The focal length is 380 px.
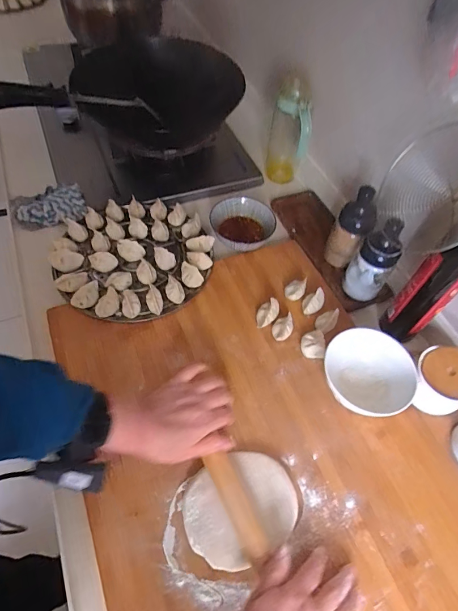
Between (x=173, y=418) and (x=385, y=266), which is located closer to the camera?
(x=173, y=418)

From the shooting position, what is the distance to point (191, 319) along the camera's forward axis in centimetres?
58.9

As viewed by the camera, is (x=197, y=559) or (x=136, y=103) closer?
(x=197, y=559)

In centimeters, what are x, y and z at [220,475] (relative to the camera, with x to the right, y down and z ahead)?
(-1.0, 19.2, 42.9)

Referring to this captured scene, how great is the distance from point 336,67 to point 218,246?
25.54 inches

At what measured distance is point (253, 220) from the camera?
742 mm

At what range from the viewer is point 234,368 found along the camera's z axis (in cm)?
55.9

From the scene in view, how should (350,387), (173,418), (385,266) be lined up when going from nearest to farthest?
(173,418) < (350,387) < (385,266)

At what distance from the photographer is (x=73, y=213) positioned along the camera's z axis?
703 millimetres

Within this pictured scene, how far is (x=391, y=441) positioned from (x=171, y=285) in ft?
1.278

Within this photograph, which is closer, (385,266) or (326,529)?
(326,529)

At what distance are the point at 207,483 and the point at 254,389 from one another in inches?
5.80

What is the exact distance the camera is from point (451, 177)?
473 mm

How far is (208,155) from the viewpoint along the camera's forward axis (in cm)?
91.1

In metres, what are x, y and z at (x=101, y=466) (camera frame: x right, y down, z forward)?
(-0.130, 0.164, 0.388)

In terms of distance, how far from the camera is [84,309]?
585mm

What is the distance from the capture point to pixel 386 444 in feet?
1.679

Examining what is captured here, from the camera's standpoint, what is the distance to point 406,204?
1.732ft

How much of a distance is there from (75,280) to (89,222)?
148 millimetres

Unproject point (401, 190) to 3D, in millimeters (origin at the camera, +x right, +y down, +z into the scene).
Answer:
(233, -157, 516)

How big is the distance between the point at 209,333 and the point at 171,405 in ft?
0.563

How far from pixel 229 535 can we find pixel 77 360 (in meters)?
0.299

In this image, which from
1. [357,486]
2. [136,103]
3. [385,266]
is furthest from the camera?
[136,103]
